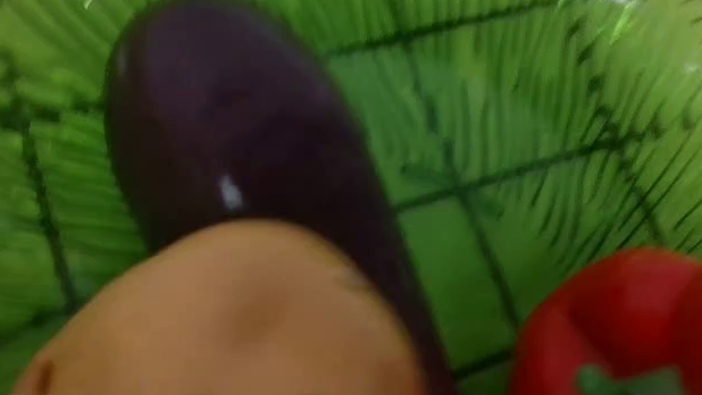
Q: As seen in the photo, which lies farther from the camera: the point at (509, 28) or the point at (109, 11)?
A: I'd go with the point at (509, 28).
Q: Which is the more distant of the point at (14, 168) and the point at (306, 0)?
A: The point at (306, 0).
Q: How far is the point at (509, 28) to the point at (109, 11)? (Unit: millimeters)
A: Roughly 106 mm in a straight line.
